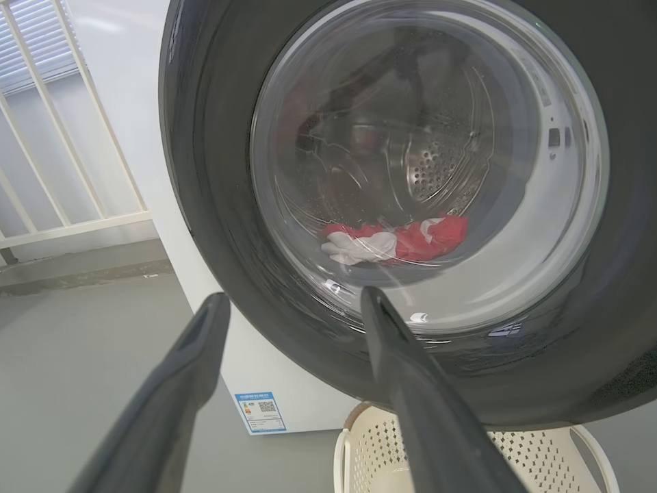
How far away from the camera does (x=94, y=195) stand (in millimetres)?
1032

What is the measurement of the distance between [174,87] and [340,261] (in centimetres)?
27.4

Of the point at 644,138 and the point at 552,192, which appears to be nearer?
the point at 644,138

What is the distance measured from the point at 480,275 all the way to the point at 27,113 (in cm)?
125.7

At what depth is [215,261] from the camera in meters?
0.37

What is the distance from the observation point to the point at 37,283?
1.15 meters

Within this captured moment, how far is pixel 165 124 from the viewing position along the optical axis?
0.30 meters

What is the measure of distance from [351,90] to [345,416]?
46.7cm

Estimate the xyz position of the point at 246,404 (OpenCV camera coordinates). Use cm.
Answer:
(-13.0, 25.1, 52.7)

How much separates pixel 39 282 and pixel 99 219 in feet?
1.20

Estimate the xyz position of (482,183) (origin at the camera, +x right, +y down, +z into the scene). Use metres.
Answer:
(0.177, -0.073, 0.399)

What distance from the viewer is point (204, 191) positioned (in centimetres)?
33.8

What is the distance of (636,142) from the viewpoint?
304 millimetres

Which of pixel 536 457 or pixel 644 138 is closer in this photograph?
pixel 644 138

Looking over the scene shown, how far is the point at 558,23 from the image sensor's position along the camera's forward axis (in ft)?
0.90

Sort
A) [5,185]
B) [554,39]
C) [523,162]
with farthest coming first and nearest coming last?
[5,185]
[523,162]
[554,39]

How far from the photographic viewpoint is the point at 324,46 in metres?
0.32

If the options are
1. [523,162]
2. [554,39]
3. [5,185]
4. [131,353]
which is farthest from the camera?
[5,185]

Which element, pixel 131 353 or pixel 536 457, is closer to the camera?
pixel 536 457

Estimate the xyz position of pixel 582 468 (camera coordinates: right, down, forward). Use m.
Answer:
(0.278, 0.242, 0.374)

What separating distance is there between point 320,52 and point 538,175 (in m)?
0.27

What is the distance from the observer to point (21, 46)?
0.78 metres

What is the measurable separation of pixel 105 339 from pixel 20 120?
0.71 metres
